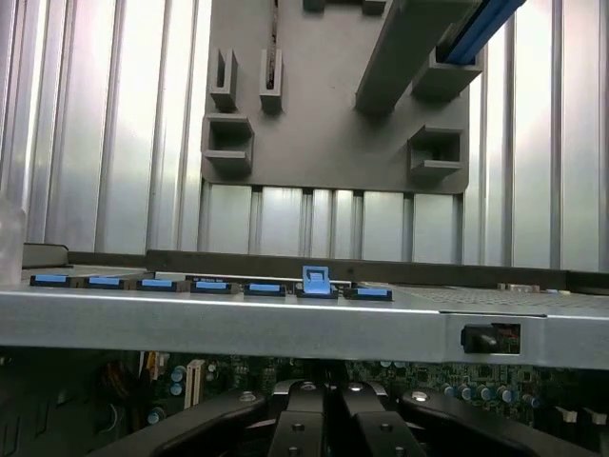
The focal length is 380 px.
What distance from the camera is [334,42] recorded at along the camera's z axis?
0.303m

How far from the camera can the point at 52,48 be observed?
30.2 centimetres

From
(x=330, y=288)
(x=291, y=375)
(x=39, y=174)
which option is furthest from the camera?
(x=39, y=174)

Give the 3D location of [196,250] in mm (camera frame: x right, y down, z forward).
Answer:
(-83, 14, 290)

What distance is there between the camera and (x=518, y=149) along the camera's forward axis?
301 millimetres

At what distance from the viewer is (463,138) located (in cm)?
25.7

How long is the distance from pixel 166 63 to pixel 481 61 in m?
0.241

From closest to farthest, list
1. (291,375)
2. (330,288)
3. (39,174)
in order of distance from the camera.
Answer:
1. (330,288)
2. (291,375)
3. (39,174)

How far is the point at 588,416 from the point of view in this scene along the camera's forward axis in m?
0.252

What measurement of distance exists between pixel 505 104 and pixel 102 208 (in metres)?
0.336

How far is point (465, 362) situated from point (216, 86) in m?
0.244

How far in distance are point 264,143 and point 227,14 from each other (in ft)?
0.370

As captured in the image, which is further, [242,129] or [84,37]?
[84,37]

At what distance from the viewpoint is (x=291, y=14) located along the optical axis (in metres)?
0.304

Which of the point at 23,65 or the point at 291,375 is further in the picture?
the point at 23,65

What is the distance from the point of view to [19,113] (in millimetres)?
296

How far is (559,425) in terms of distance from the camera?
258 mm

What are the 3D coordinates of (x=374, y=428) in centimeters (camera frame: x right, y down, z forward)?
(1.6, 4.3, 8.1)

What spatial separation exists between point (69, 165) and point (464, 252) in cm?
32.0

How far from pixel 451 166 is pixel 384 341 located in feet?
0.569

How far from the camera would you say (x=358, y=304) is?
0.129 m

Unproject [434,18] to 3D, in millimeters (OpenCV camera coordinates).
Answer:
(62, -101, 175)

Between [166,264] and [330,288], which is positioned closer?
[330,288]
